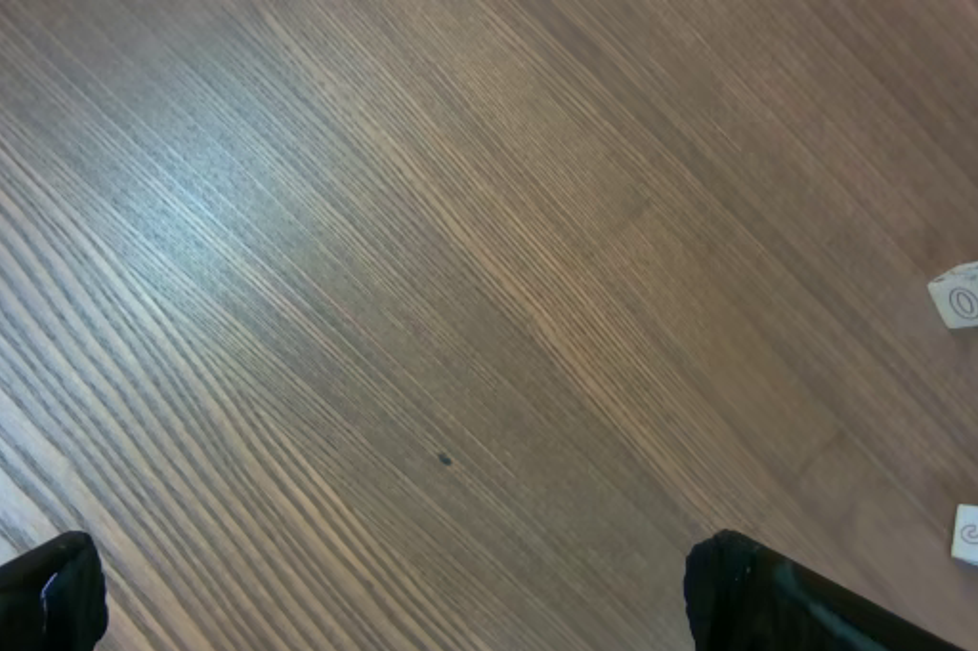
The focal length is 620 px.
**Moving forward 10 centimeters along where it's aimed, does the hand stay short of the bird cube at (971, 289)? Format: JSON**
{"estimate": true}

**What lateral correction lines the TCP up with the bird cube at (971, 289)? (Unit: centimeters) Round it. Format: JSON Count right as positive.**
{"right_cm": 32}

